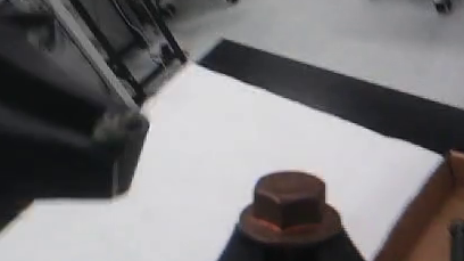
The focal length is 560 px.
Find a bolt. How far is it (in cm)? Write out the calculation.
Pixel: (290, 200)
Endpoints: (254, 201), (325, 201)
Size in pixels = 325 − 254 = 71 px
Actual size ≈ 1.3 cm
Depth = focal length × actual size ÷ size in pixels = 560 × 1.3 ÷ 71 = 10.3 cm
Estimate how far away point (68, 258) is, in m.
0.74
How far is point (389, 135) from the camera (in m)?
0.69
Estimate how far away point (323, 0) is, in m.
2.45
